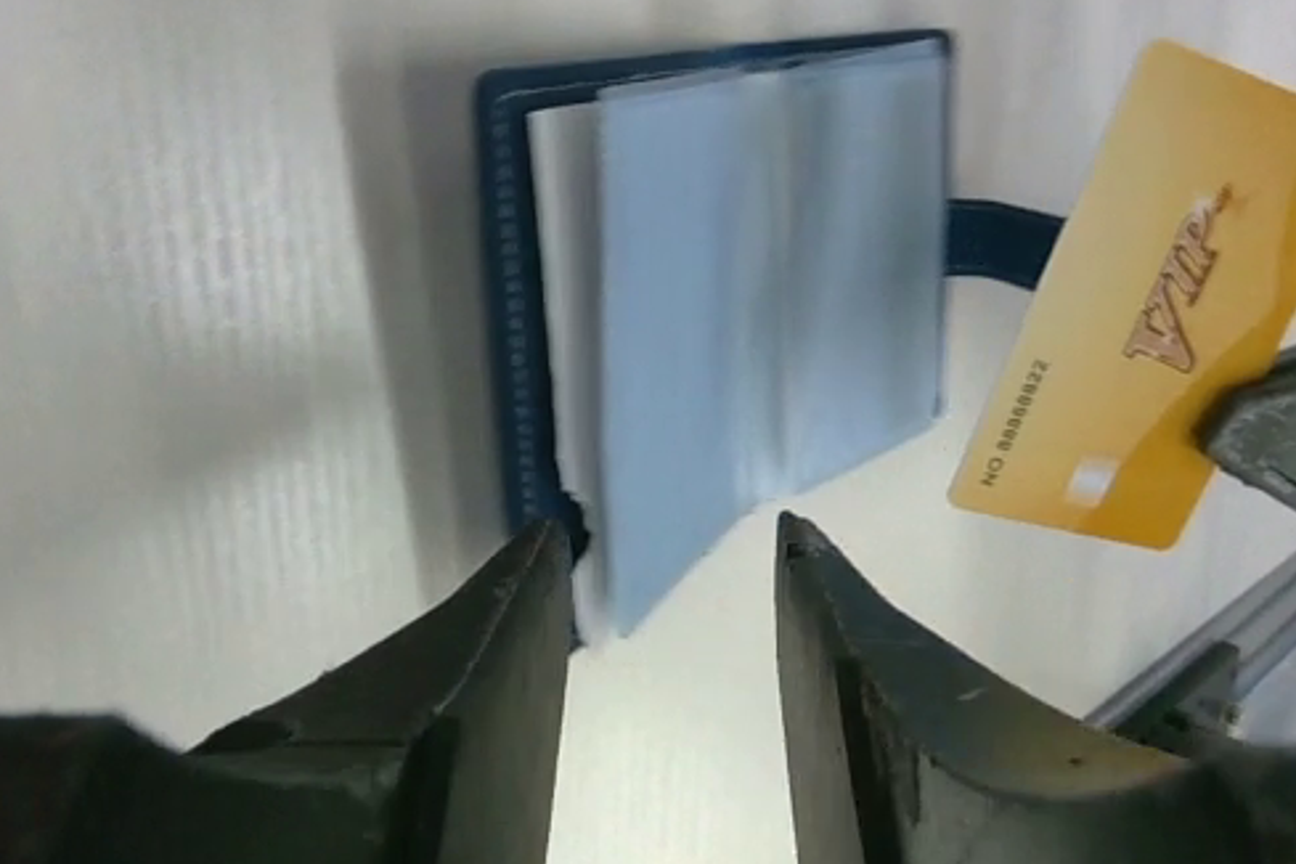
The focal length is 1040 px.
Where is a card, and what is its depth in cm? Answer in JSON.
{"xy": [1223, 184], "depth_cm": 17.7}
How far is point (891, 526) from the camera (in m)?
0.29
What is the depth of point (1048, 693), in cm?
39.7
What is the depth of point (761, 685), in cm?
26.7
